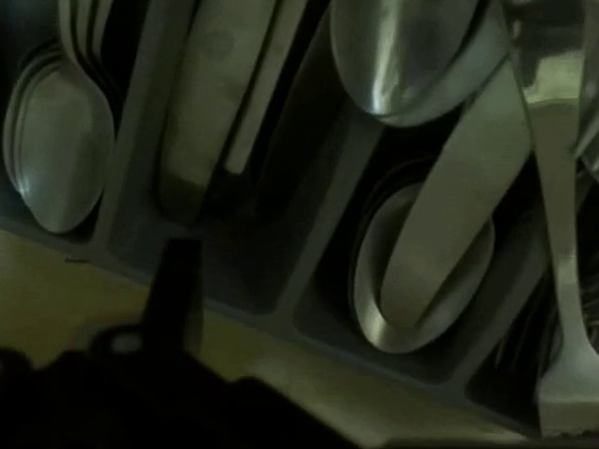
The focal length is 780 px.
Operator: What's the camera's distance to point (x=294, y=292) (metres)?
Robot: 0.250 metres
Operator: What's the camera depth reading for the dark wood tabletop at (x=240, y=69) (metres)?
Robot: Not in view
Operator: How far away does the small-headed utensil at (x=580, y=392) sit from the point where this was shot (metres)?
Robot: 0.240 metres
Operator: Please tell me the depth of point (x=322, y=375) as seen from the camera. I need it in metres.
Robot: 0.335 metres
